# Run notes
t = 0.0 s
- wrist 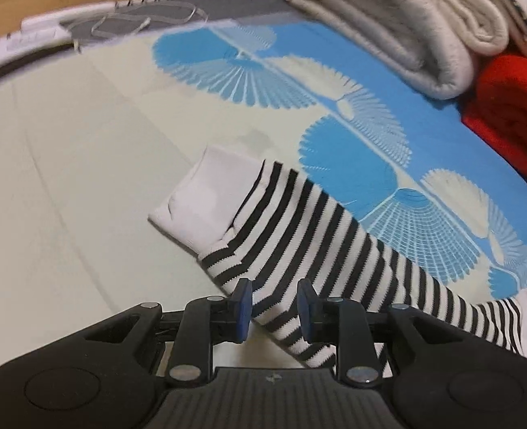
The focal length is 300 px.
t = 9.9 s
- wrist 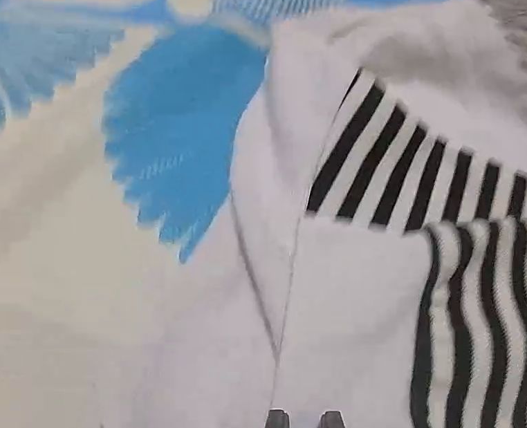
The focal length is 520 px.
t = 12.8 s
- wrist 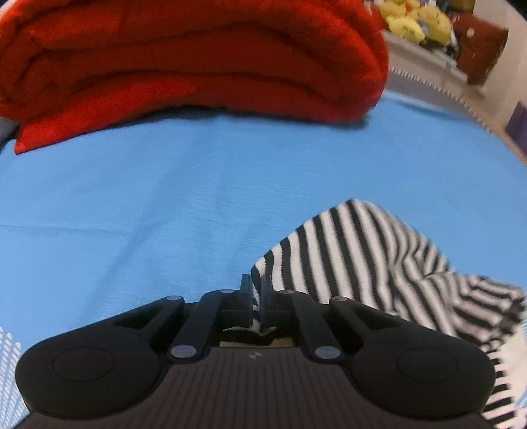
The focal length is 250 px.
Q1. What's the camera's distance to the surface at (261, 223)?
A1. roughly 20.7 cm

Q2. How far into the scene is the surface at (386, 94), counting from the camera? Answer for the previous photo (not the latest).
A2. roughly 25.1 cm

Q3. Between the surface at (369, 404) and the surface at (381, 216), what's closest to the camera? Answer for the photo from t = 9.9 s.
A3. the surface at (369, 404)

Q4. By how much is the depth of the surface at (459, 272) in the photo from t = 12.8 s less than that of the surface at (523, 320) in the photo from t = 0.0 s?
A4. 5.2 cm

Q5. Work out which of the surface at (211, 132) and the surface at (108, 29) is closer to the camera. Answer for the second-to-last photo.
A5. the surface at (211, 132)

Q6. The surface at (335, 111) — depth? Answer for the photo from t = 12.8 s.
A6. roughly 28.2 cm

